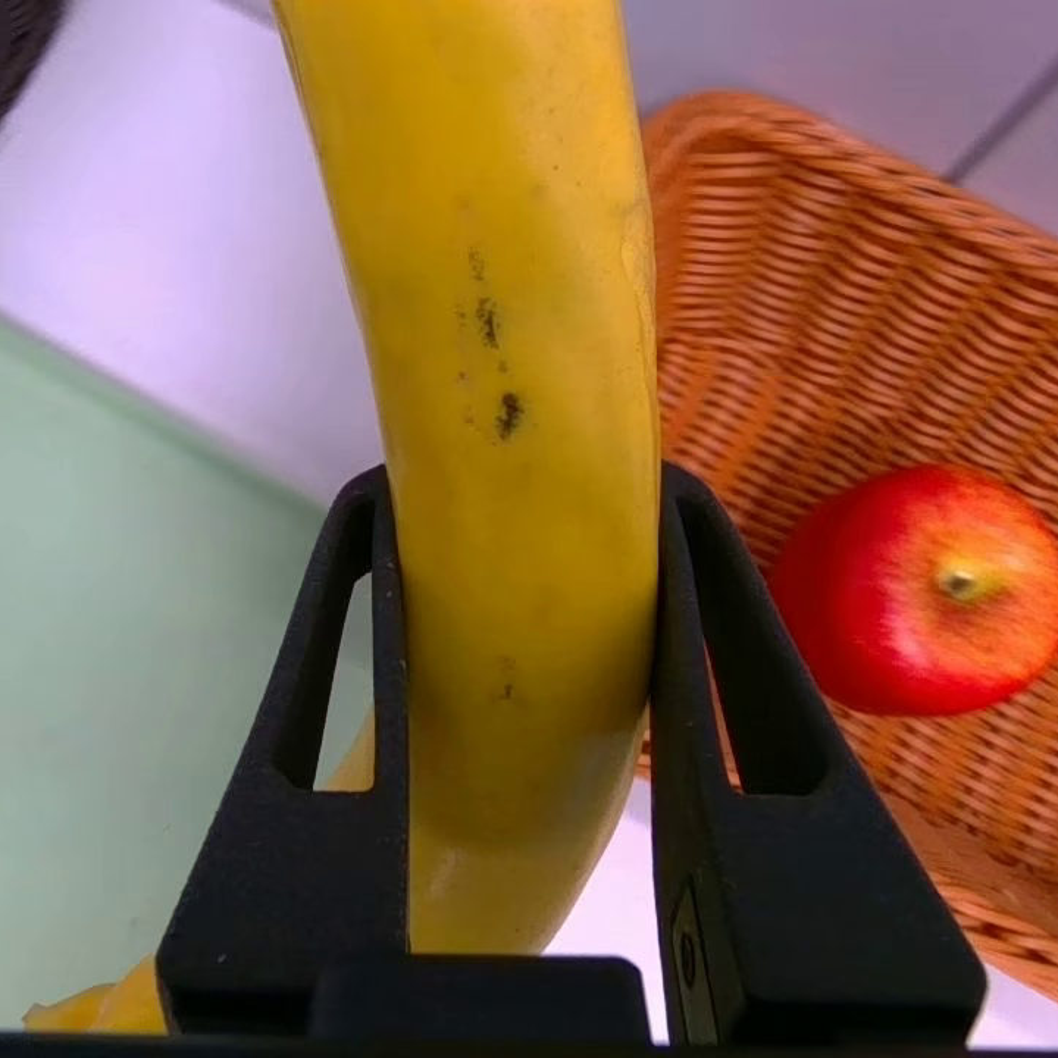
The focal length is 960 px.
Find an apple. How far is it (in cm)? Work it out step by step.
Location: (914, 575)
Opposite edges: (874, 479), (976, 709)
Size in pixels = sqrt((976 - 874)**2 + (709 - 479)**2) = 252 px
Real size ~ 6.9 cm
Distance from the camera = focal length * real size / size in pixels = 960 * 6.9 / 252 = 26.3 cm
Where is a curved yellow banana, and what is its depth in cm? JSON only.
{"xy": [470, 112], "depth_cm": 8.3}
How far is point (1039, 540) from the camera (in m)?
0.262
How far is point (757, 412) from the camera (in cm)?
34.5
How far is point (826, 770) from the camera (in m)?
0.083
